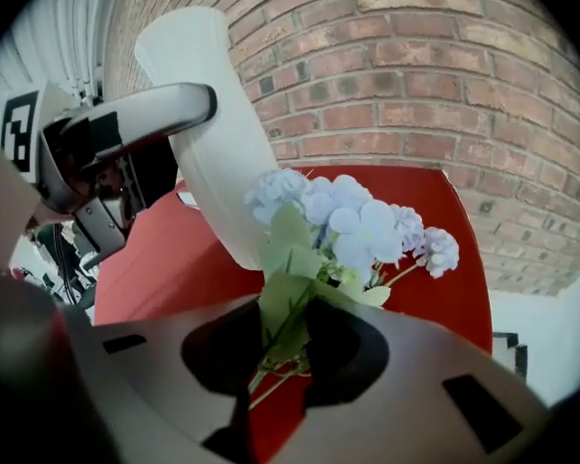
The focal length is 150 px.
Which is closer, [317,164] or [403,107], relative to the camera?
[403,107]

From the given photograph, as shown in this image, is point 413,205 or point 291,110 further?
point 291,110

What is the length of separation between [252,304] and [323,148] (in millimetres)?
366

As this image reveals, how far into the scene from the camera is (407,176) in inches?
9.29

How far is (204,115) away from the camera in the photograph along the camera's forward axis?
0.217ft

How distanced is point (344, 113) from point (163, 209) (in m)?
0.69

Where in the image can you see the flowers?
[352, 223]

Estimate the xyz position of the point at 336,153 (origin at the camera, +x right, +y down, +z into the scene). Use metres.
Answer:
(0.113, -0.189, 0.326)

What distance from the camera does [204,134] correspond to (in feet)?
0.26

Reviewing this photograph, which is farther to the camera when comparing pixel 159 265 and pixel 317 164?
pixel 317 164

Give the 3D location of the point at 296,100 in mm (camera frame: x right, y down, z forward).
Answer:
(16, -302, 275)

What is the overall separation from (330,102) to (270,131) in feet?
0.60

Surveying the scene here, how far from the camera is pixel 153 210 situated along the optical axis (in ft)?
1.81

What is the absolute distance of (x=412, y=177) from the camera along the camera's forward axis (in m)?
0.23

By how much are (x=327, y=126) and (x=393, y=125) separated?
0.469ft

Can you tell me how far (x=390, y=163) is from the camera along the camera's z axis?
275 millimetres

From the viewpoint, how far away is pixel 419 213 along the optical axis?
17.2cm

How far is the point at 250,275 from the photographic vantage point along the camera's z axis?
0.567 ft
